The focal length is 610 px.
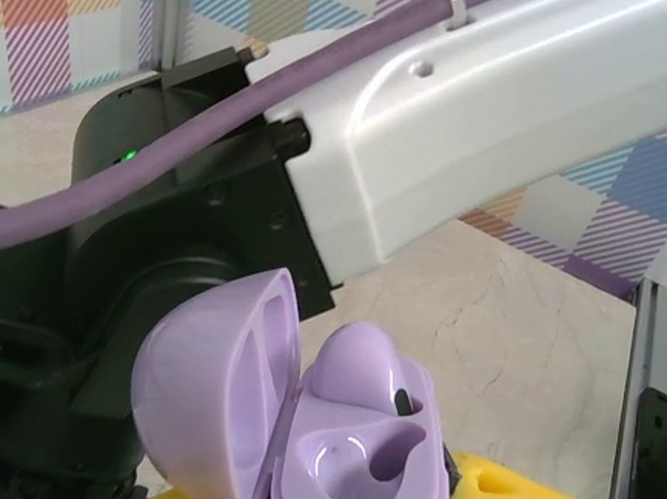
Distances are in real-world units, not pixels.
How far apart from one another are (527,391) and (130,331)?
456 mm

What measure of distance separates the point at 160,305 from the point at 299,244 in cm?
3.8

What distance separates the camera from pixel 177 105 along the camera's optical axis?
0.571 feet

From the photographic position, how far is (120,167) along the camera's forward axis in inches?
5.43

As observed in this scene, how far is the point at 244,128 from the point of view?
0.517 feet

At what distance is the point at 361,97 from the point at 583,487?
1.399 feet

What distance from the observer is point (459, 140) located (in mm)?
162

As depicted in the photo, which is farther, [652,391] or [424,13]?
[652,391]

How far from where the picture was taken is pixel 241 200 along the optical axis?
14.7cm

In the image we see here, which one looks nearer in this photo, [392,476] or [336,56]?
[392,476]

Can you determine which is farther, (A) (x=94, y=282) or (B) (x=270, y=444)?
(A) (x=94, y=282)

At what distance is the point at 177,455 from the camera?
0.205 feet

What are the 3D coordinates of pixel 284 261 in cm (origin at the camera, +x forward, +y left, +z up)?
(16.1, 1.3, -0.3)

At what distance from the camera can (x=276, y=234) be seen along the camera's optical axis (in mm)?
156

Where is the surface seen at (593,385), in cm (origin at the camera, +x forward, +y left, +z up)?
(55.9, -24.6, -12.9)

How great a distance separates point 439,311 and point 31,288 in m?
0.463

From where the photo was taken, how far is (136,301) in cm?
14.5

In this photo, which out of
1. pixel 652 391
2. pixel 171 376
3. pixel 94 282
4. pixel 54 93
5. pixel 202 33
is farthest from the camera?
pixel 202 33

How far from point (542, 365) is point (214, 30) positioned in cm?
64.4

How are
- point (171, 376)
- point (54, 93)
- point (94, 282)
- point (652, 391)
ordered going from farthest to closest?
point (54, 93) > point (652, 391) > point (94, 282) > point (171, 376)

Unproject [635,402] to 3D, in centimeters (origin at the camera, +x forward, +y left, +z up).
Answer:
(55.2, -28.4, -14.4)

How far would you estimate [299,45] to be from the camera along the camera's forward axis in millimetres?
176

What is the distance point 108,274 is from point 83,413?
0.058 metres
